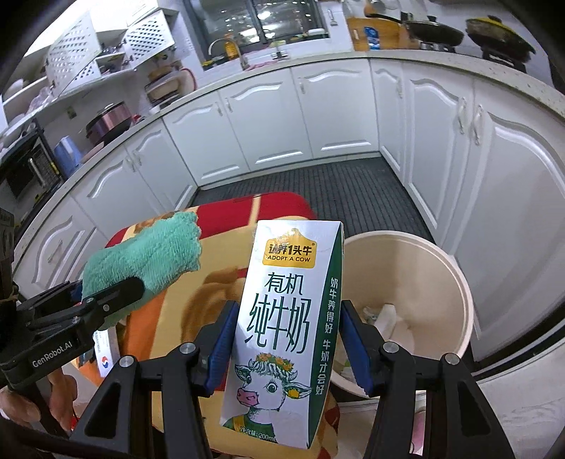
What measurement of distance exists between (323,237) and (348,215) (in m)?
0.976

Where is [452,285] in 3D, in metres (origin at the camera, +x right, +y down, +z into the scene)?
(0.262, 0.053, 0.264)

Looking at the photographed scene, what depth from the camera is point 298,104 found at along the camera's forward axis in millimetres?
1073

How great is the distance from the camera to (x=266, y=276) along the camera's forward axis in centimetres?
10.5

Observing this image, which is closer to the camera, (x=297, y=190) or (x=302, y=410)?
(x=302, y=410)

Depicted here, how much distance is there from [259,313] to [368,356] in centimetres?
5.3

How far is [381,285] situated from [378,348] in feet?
1.270

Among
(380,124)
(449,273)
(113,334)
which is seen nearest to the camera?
(113,334)

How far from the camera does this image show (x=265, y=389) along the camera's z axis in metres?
0.085

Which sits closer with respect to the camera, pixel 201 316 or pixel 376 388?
pixel 376 388

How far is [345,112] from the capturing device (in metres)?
1.085

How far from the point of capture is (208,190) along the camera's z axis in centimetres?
156.6

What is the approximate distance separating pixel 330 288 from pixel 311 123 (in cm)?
134.4

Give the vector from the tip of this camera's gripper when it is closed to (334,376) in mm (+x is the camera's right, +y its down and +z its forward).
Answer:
(59, 111, 93)

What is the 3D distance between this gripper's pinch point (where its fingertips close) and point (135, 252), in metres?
0.113

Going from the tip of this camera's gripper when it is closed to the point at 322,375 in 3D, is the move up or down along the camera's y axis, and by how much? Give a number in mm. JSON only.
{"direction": "down", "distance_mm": 19}

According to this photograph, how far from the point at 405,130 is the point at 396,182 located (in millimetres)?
372

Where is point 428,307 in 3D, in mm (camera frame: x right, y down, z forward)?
(278, 109, 343)

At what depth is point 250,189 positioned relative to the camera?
1402 mm

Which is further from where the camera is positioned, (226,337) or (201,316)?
(201,316)

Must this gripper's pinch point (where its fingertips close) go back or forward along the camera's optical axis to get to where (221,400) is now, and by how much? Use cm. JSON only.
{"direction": "forward", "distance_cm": 4.5}

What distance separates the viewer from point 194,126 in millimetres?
1176

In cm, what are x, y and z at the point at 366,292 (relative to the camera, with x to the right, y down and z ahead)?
(17.6, 8.8, 44.1)

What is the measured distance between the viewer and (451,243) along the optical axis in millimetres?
589

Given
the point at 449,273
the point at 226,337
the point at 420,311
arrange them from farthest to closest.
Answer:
1. the point at 420,311
2. the point at 449,273
3. the point at 226,337

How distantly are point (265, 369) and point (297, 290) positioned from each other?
4.0cm

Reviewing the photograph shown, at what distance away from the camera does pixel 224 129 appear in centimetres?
121.2
